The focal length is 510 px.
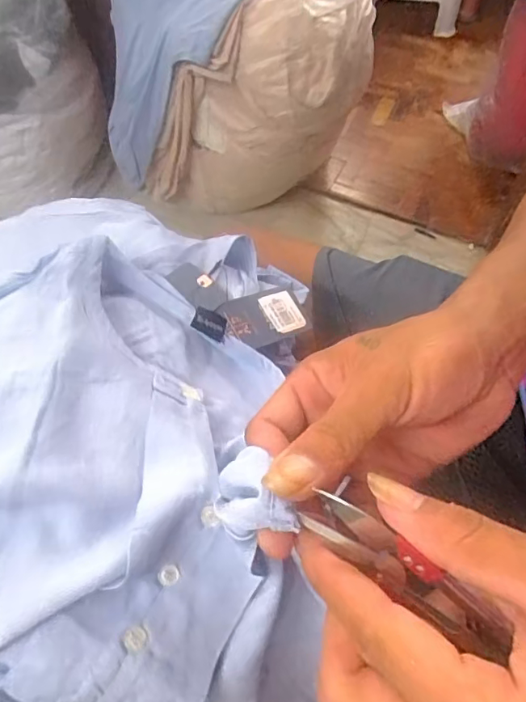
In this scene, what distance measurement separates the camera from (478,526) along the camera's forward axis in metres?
0.18

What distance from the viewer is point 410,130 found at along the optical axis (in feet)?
4.86

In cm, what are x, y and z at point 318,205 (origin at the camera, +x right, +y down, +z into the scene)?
(14.6, -38.5, 130.7)

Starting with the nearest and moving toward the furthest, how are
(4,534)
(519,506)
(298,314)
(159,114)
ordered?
1. (4,534)
2. (519,506)
3. (298,314)
4. (159,114)

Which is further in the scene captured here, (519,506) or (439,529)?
(519,506)

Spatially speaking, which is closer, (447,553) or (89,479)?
(447,553)

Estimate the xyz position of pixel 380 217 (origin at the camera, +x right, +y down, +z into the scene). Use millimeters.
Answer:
(309, -355, 1317)

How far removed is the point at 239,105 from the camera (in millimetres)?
968

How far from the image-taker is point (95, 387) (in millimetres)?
284

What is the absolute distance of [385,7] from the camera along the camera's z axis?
1.52 m

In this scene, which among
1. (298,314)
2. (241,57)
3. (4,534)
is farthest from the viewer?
(241,57)

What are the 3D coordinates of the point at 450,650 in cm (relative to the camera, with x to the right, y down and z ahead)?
(5.6, 8.9, 16.0)

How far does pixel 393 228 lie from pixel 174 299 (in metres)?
1.05

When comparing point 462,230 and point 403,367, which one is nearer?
point 403,367

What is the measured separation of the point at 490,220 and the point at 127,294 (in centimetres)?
116.8

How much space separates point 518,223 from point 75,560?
0.32 m

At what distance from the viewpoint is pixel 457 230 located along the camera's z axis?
1272 mm

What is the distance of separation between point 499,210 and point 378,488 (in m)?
1.28

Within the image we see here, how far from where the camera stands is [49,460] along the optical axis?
254 mm

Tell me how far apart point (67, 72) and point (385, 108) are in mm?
925

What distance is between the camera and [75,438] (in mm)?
264

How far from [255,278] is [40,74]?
85.5 cm

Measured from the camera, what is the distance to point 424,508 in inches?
7.37
